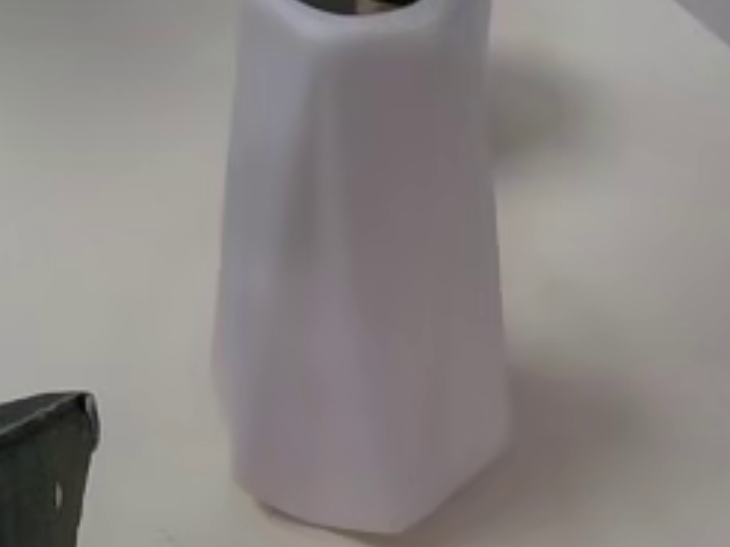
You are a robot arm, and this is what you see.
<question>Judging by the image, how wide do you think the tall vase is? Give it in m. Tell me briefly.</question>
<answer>Something like 0.06 m.</answer>
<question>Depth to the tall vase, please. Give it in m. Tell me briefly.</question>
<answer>Close to 0.25 m.</answer>
